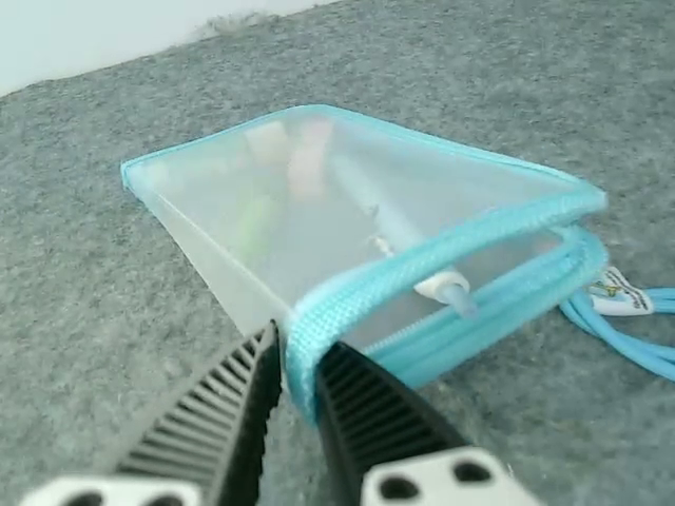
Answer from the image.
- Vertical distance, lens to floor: 18.8 cm
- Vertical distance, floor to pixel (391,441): 9.9 cm
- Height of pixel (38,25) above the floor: 4.2 cm
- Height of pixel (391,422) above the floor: 9.6 cm
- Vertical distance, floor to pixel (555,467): 0.0 cm
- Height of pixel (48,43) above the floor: 2.8 cm
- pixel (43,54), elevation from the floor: 2.1 cm
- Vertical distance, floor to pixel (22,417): 0.0 cm
